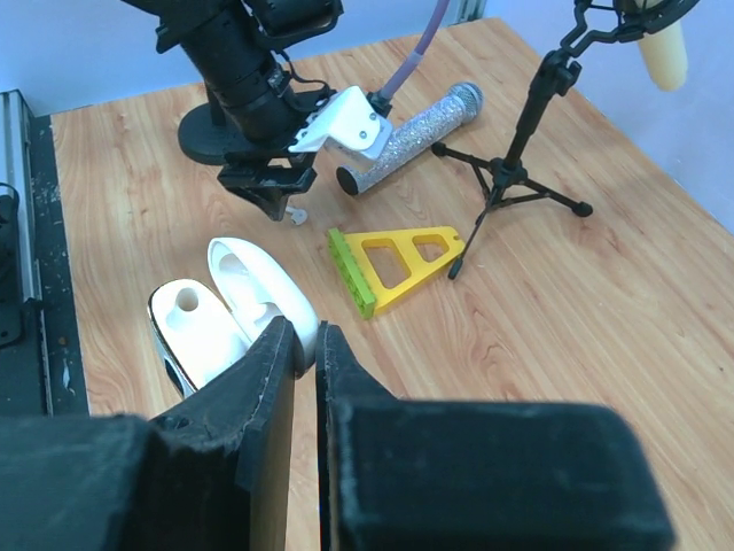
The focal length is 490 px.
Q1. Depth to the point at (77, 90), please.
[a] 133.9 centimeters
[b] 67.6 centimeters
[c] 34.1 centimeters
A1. b

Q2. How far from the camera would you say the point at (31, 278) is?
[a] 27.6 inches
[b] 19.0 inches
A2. b

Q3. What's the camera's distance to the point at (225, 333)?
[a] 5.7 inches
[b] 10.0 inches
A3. a

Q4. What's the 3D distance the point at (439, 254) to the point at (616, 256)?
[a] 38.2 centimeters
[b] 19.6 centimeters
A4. b

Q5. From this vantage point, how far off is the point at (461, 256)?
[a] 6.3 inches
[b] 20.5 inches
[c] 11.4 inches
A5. b

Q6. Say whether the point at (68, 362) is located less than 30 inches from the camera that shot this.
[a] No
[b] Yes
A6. b

